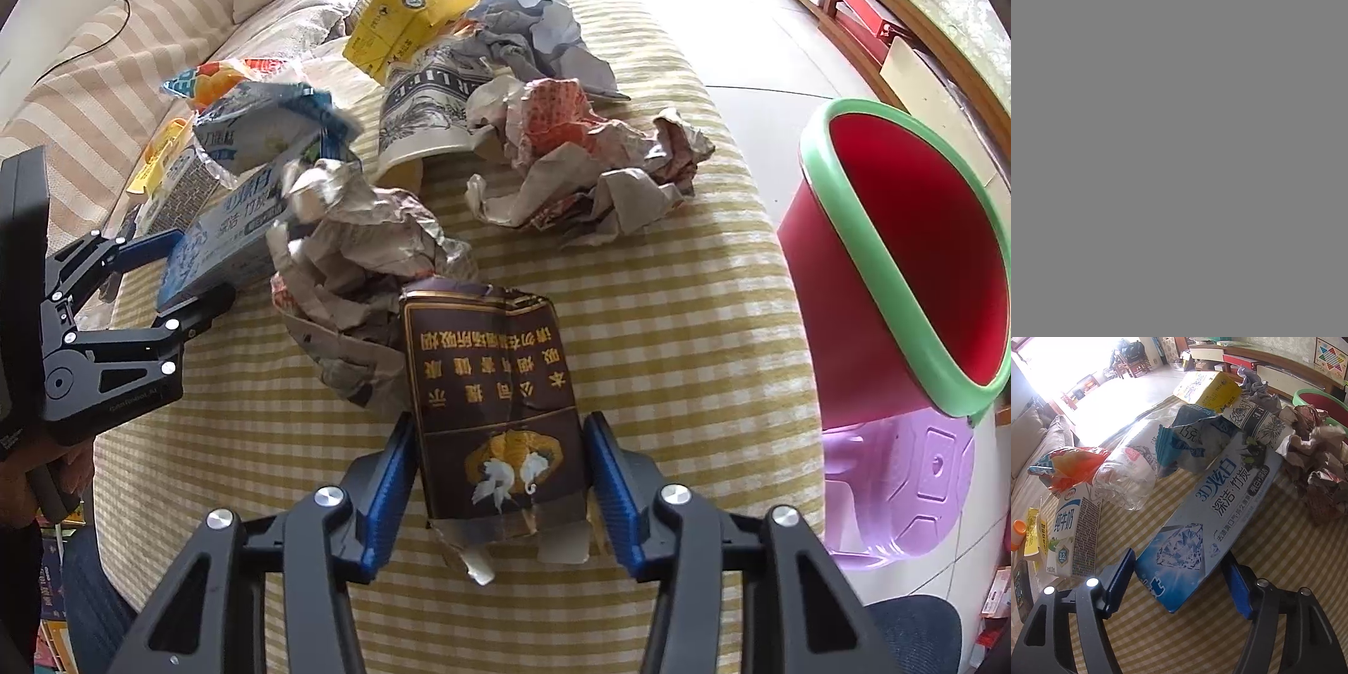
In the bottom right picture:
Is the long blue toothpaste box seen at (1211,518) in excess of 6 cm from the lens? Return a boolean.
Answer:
True
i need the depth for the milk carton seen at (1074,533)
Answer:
13.4 cm.
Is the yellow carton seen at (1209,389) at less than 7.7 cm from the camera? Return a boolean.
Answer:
False
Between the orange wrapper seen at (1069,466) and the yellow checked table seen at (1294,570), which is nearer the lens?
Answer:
The yellow checked table.
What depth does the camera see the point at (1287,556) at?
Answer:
11.0 cm.
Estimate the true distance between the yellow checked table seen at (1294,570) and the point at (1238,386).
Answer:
19.9 cm.
